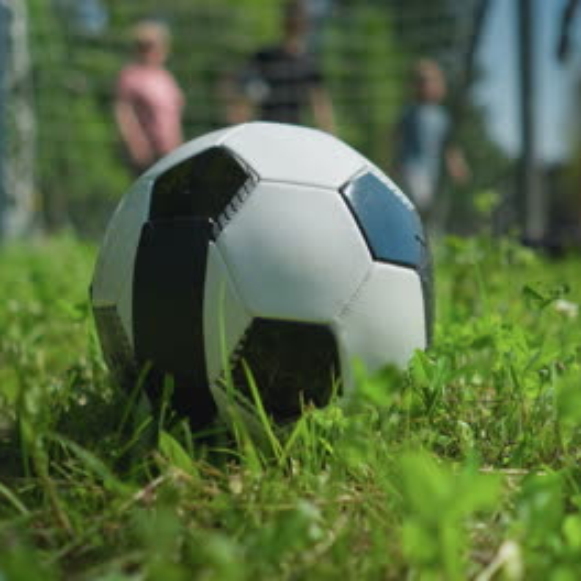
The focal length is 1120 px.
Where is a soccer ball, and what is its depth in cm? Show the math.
Position in the image: (262, 273)
Opposite edges: (95, 300), (425, 243)
Apparent size = √((425 − 95)² + (300 − 243)²) = 335 px
Physical size ≈ 21.8 cm
Distance = focal length × physical size ÷ apparent size = 1120 × 21.8 ÷ 335 = 72.9 cm
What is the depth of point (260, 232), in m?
0.721
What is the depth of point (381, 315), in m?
0.732
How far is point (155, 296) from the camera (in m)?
0.726
